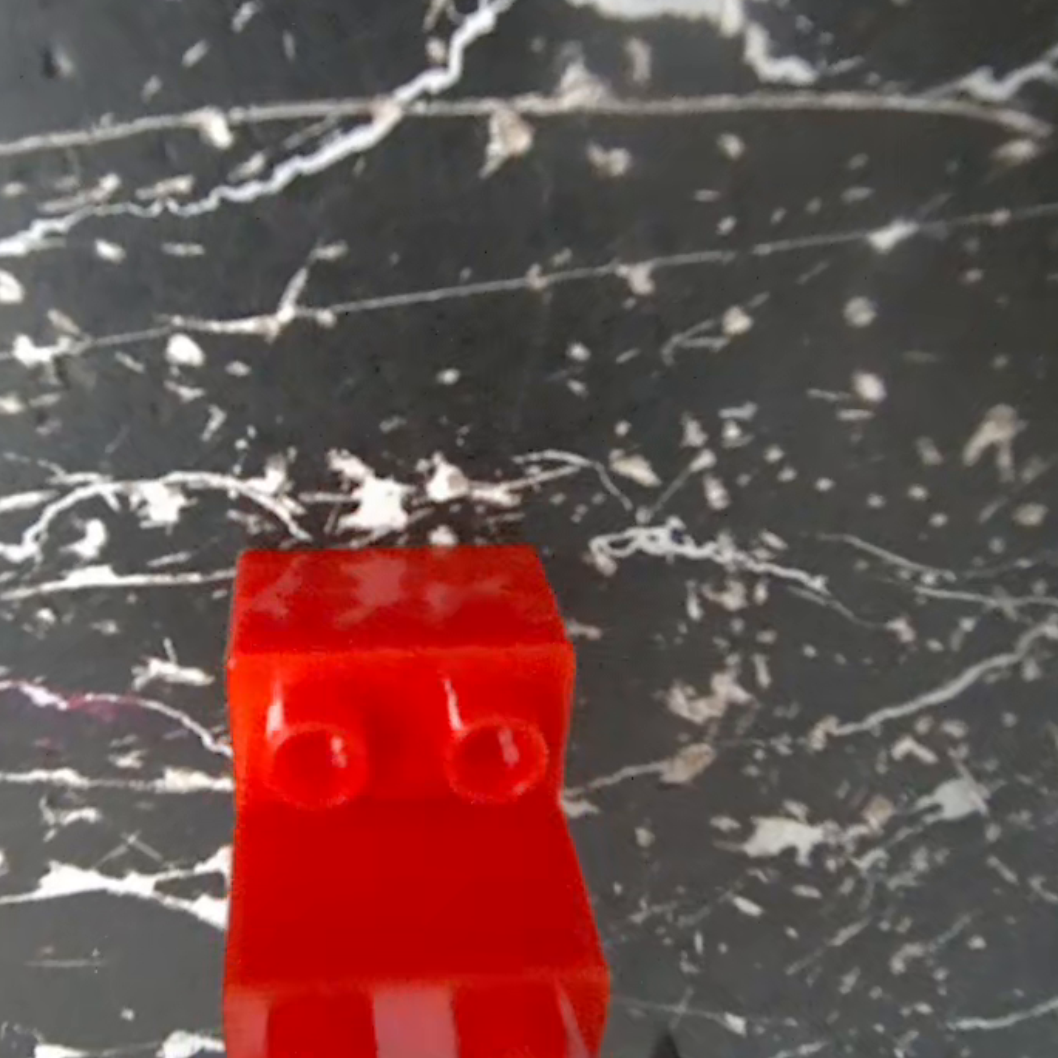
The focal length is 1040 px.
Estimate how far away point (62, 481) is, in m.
0.10
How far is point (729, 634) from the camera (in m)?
0.12
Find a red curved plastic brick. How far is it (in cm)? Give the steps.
Pixel: (419, 973)
Endpoints: (230, 909), (589, 909)
Apparent size = 589 - 230 = 359 px
Physical size: about 3.1 cm
Depth = focal length * physical size / apparent size = 1040 * 3.1 / 359 = 9.0 cm
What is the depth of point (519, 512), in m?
0.11
